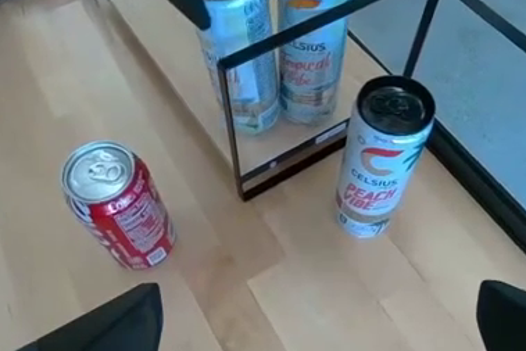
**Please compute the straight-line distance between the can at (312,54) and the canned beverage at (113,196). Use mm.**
Around 190 millimetres, point to point.

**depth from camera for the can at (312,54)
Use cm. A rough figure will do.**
It's 36 centimetres away.

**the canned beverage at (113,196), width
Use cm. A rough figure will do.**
Around 6 centimetres, I'd say.

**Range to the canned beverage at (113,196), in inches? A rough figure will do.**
Looks like 13 inches.

